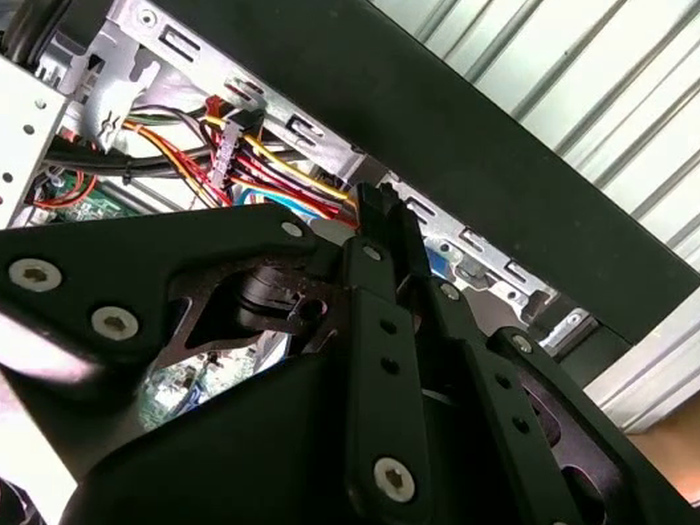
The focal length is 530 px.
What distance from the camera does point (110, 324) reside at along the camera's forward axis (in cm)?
7.0

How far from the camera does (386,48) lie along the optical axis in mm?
149

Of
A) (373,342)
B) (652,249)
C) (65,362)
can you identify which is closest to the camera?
(65,362)

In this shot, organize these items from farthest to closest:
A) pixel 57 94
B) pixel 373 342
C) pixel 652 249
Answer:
pixel 652 249 → pixel 57 94 → pixel 373 342

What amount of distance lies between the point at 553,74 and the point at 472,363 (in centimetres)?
28.3

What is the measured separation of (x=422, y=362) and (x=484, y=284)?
10.4 cm

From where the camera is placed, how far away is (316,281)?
0.11m

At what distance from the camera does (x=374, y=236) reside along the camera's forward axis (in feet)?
0.44

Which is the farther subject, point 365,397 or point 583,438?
point 583,438

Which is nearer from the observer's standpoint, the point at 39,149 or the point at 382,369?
the point at 382,369

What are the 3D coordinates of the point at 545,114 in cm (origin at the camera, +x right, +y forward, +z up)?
(12.5, 33.5, 9.5)

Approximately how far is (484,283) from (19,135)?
0.570 ft

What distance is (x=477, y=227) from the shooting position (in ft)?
0.58

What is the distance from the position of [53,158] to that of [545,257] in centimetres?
22.2

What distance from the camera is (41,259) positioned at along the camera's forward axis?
0.238 ft

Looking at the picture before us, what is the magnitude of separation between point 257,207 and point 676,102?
331 millimetres

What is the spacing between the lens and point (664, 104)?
0.33m

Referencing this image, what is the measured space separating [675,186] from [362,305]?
1.151ft

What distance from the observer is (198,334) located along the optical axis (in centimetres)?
10.3

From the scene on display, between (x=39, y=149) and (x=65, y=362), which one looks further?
(x=39, y=149)

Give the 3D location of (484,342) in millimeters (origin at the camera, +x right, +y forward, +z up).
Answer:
(30, 117, -18)

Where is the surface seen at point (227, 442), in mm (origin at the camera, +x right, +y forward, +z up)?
(-16, 68, -23)

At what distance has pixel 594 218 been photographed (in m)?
0.18
